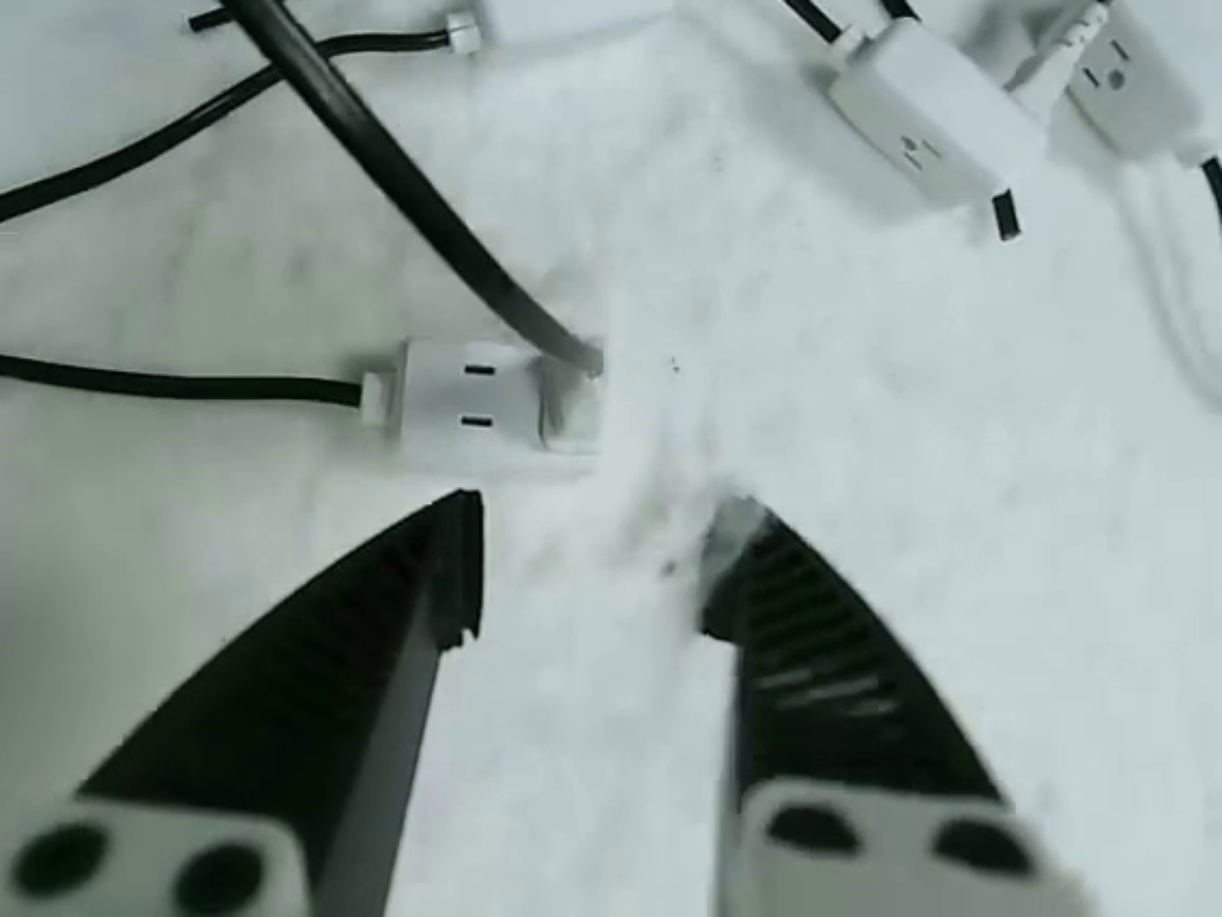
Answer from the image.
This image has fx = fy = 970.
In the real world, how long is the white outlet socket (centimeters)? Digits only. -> 5.5
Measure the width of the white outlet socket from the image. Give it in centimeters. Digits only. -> 3.2
